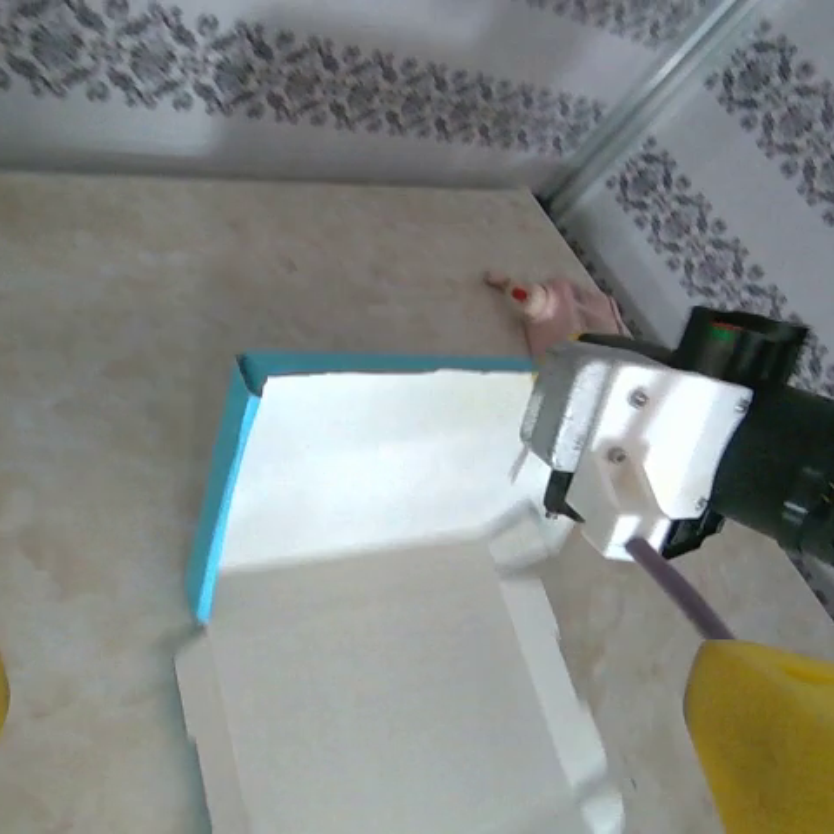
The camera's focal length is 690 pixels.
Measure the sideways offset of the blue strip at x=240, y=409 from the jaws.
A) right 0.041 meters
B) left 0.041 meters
B
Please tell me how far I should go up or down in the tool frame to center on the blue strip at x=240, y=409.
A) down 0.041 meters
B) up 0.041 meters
A
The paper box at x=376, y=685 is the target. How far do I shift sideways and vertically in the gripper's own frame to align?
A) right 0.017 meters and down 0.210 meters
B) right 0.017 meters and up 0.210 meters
A
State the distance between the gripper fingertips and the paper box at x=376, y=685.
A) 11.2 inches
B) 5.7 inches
A
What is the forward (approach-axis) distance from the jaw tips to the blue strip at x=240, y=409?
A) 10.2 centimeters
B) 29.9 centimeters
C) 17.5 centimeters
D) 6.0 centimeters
C
